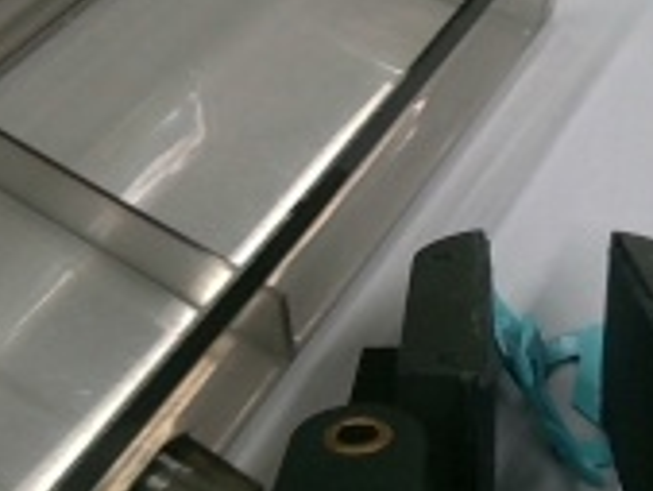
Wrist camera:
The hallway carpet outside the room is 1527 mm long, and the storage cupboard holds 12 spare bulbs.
Report the depth value at the teal scrap at (550,380). Roughly is fine. Write numbers in words.
ten centimetres
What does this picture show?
A close-up of dark gripper fingers near a crumpled teal item, beside a transparent compartmented container on a pale surface.
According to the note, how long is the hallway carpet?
1527 mm
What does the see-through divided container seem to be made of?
Clear plastic
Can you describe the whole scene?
A transparent container with dividing walls fills the upper left, its smooth surfaces catching bright reflections. At the lower right, two dark gripper fingers are on either side of a crumpled teal item. Everything sits over a pale, whitish surface.
